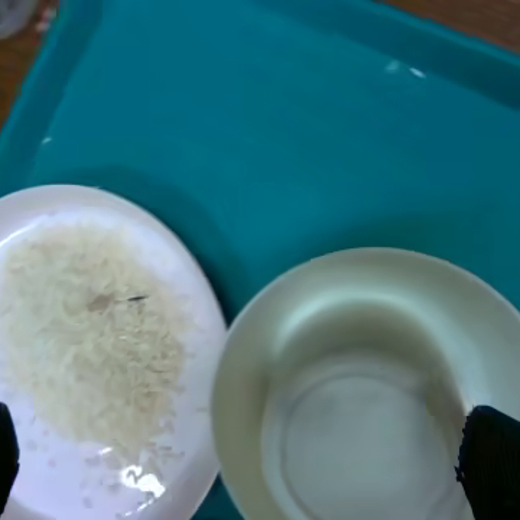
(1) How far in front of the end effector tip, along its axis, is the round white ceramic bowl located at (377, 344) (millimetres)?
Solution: 71
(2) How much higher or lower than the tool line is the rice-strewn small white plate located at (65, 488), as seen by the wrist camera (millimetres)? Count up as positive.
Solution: -135
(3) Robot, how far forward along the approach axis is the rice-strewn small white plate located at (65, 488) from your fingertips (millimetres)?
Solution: 95
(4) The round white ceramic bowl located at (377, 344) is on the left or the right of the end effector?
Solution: right
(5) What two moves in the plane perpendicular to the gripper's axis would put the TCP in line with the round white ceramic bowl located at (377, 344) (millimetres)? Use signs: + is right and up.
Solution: (51, -29)
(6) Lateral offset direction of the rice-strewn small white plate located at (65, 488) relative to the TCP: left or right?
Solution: left
